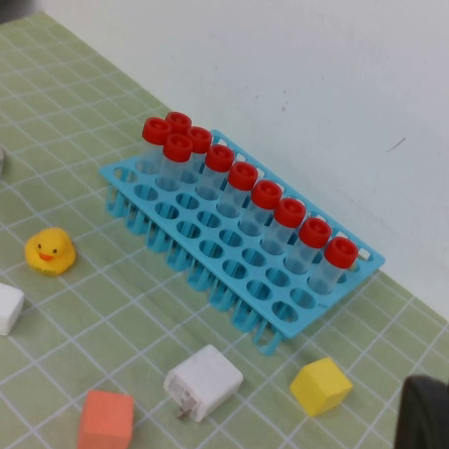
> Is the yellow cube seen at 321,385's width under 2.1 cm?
no
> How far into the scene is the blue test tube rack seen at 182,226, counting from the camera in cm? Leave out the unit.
64.2
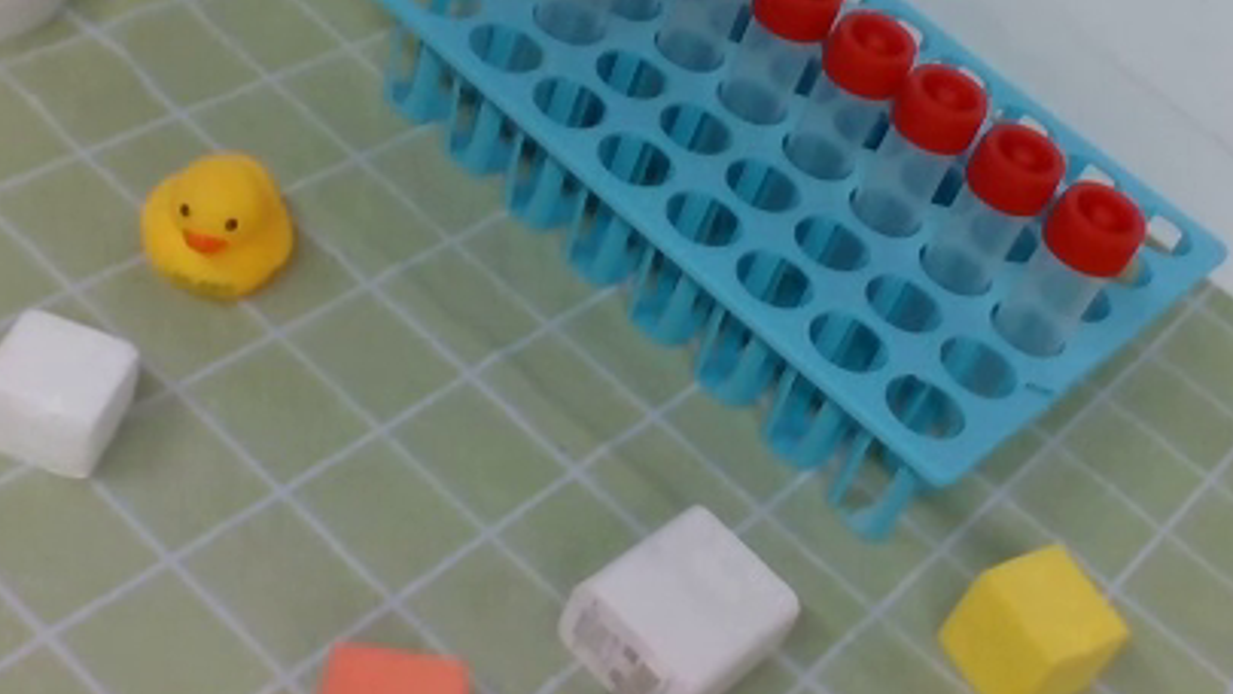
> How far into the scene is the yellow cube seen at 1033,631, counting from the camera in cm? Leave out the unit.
54.3
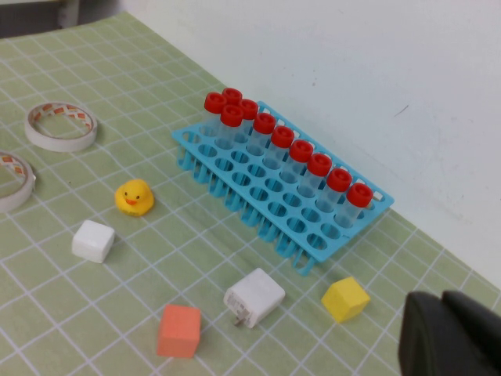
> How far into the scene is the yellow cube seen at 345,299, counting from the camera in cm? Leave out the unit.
54.2
